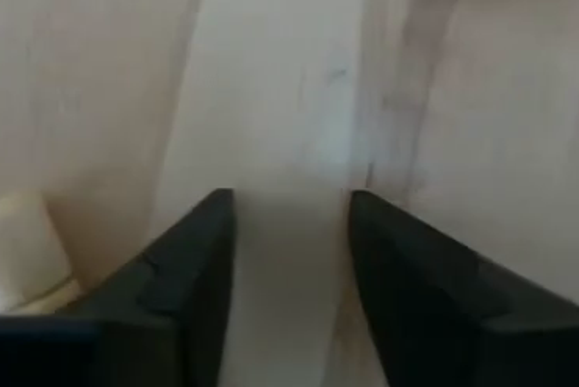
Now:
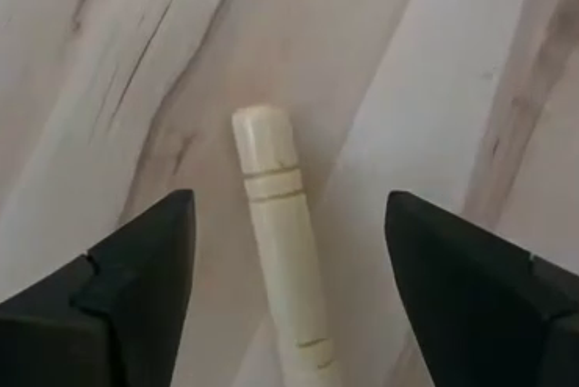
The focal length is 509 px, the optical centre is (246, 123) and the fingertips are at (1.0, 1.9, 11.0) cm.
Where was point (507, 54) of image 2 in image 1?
[360, 38]
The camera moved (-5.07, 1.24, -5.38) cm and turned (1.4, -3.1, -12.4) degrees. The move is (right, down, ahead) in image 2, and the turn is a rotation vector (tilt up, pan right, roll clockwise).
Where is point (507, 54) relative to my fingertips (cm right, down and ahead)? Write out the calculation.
In image 1: (360, 38)
Lens distortion: small
Corrected for the turn = (360, 38) rotated by (-1.4, 3.1, 12.4) degrees = (403, 79)
Disparity in x = 403 − 507 = -104 px
Pixels from centre = 403 − 246 = 157 px
Depth = (focal length × move right − pixels from centre × move ahead) ÷ disparity = (509 × (-5.07) − 157 × (-5.38)) ÷ (-104) = (-2580.63 − (-844.66)) ÷ (-104) = -1735.97 ÷ (-104) = 16.7 cm
Right of the camera = (x − centre x) × depth ÷ focal length = (507 − 246) × 16.7 ÷ 509 = 8.6 cm
Down from the camera = (y − centre y) × depth ÷ focal length = (54 − 123) × 16.7 ÷ 509 = -2.3 cm
Offset = (right, down, depth) − fingertips = (8.6, -2.3, 16.7) − (1.0, 1.9, 11.0) = (7.6, -4.2, 5.7) cm
Between the fingers? no
